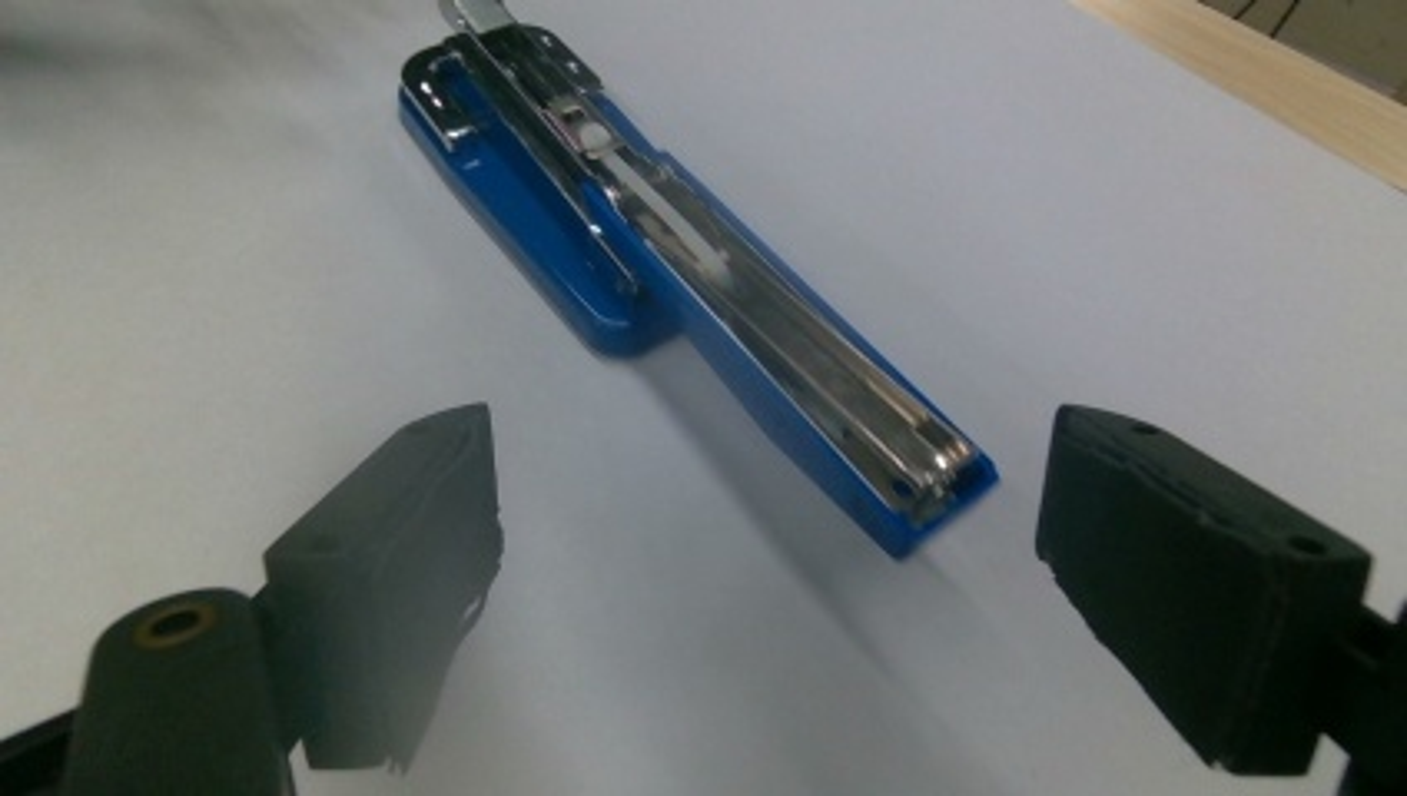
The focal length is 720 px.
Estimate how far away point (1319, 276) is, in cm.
21.7
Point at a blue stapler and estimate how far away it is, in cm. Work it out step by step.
Location: (652, 270)
Edge pixels: (608, 353), (739, 221)
Apparent size = sqrt((739 - 608)^2 + (353 - 221)^2) = 186 px
Actual size ≈ 4.6 cm
Depth = focal length * actual size / apparent size = 720 * 4.6 / 186 = 17.8 cm
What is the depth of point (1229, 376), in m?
0.193
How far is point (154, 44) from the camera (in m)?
0.251
